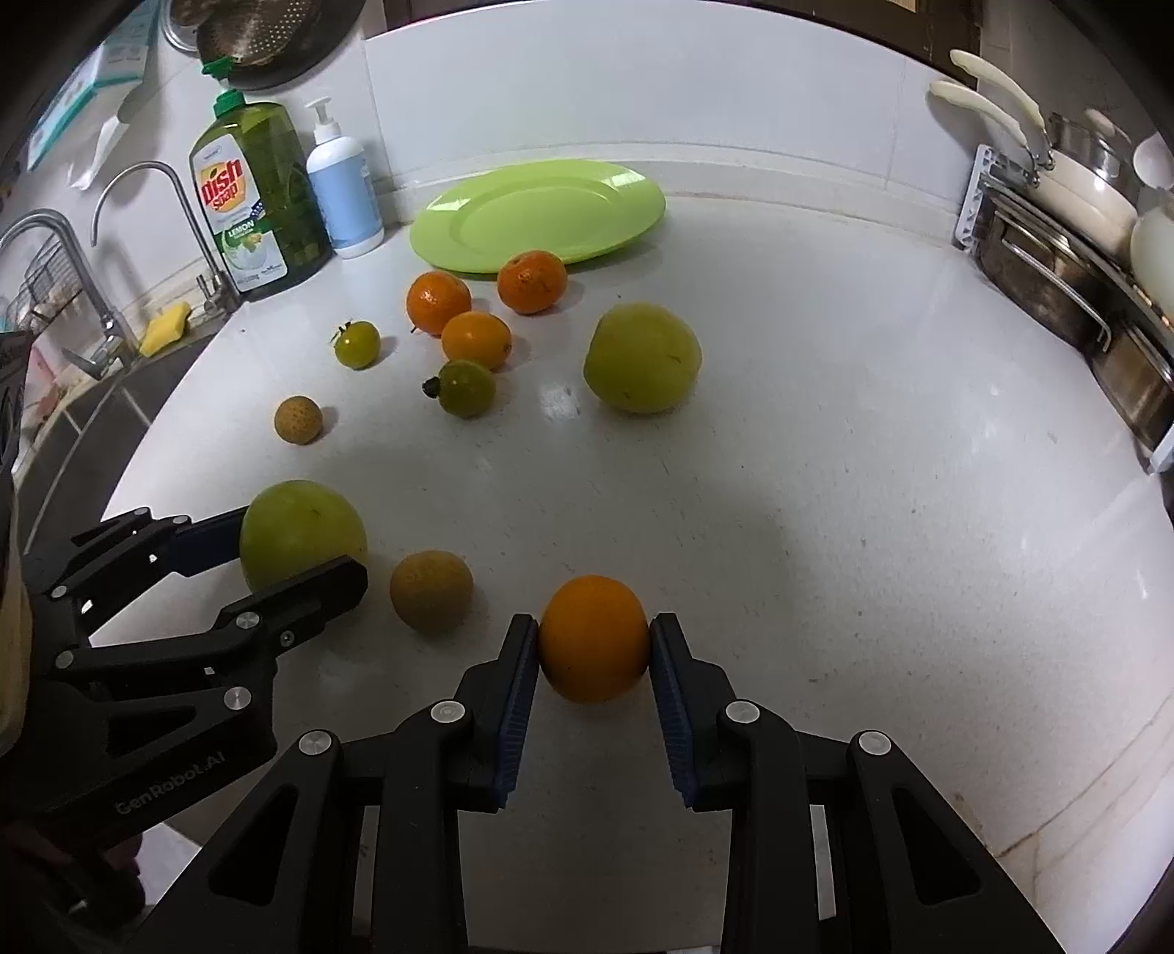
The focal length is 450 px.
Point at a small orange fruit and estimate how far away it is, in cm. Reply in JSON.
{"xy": [593, 636], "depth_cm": 10.8}
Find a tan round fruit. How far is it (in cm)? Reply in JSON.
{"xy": [431, 591], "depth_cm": 13.6}
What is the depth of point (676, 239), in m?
0.33
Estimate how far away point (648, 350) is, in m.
0.17
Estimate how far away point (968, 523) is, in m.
0.16
